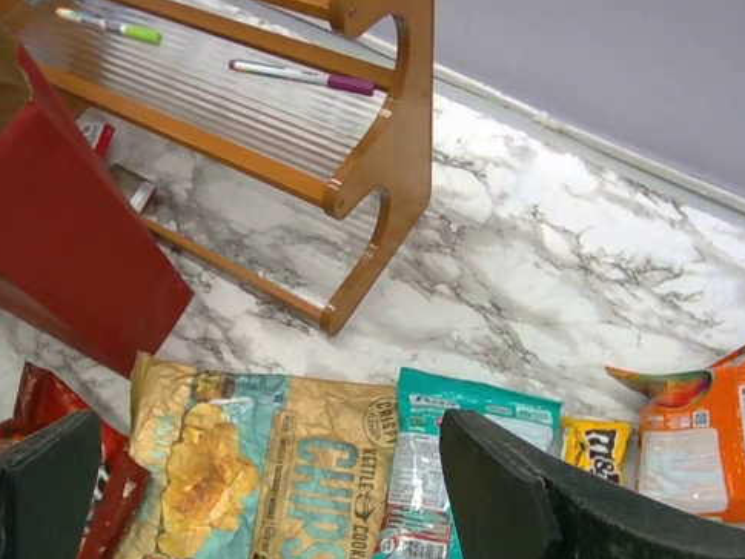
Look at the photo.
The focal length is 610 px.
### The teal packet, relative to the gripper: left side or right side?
right

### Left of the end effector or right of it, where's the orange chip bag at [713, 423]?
right

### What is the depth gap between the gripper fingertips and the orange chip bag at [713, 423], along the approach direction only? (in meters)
0.153 m

